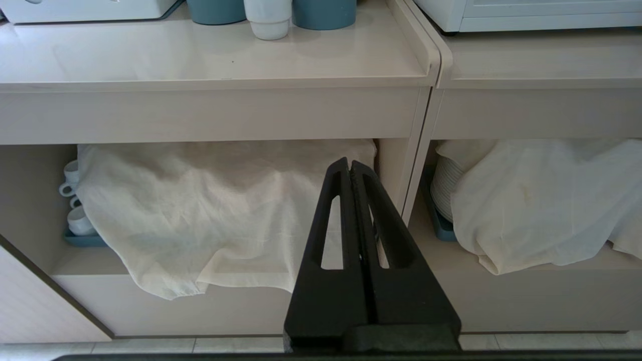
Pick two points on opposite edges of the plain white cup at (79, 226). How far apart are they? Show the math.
Physical size ≈ 7.2 cm
Opposite edges: (71, 210), (85, 235)
Apparent size = √((85 - 71)² + (235 - 210)²) = 29 px
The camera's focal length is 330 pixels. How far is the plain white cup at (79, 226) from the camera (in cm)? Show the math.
Depth = focal length · physical size / apparent size = 330 · 7.2 / 29 = 81.9 cm
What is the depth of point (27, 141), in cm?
50.1
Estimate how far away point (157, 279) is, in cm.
77.3
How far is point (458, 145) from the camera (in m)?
0.72
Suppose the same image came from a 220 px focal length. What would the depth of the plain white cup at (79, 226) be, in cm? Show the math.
Depth = focal length · physical size / apparent size = 220 · 7.2 / 29 = 54.6 cm
